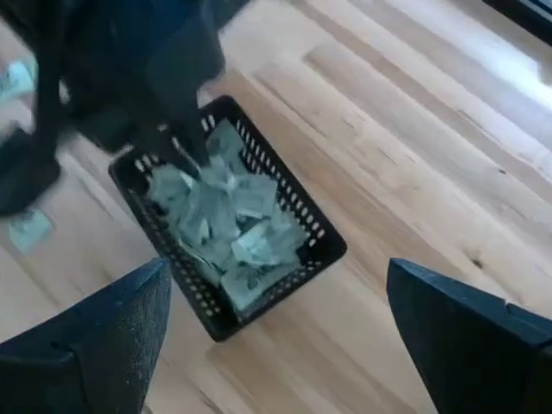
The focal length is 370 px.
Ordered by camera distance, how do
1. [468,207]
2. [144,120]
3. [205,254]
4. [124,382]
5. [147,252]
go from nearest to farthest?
[124,382] → [144,120] → [205,254] → [147,252] → [468,207]

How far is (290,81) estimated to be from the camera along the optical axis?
366 mm

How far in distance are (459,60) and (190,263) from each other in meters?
0.324

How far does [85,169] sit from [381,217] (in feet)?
0.878

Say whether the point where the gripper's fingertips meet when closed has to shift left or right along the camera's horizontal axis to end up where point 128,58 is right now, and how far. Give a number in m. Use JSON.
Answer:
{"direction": "left", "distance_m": 0.062}

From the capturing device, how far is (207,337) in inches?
11.68

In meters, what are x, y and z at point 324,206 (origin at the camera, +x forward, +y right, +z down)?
(0.332, 0.042, -0.001)

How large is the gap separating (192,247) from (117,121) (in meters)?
0.125

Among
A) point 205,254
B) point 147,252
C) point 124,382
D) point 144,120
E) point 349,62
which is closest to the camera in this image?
point 124,382

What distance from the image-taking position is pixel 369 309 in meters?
0.310

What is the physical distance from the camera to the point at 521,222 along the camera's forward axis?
0.336 meters

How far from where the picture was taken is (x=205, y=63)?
167mm

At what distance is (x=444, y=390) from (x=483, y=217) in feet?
0.954

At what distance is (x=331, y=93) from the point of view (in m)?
0.364

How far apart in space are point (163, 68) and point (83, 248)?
220 millimetres

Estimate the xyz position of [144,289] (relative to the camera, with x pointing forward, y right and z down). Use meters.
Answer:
(0.084, -0.030, 0.019)

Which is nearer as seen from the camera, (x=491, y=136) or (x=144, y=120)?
(x=144, y=120)

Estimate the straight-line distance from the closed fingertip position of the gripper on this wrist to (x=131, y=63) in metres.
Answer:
0.103

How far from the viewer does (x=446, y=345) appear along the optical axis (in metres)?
0.083

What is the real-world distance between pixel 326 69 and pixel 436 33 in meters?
0.121

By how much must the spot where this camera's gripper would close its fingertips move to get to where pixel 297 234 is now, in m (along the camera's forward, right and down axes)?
(0.184, 0.013, 0.002)

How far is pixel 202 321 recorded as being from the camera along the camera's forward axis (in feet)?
0.810

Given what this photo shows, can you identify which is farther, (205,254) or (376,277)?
(376,277)

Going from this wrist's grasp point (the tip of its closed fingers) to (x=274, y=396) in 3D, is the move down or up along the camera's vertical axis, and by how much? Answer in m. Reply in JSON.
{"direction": "down", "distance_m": 0.127}

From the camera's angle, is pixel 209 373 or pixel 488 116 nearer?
pixel 209 373

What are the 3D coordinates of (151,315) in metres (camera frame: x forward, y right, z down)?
(0.088, -0.030, 0.026)

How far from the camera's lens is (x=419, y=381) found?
296 millimetres
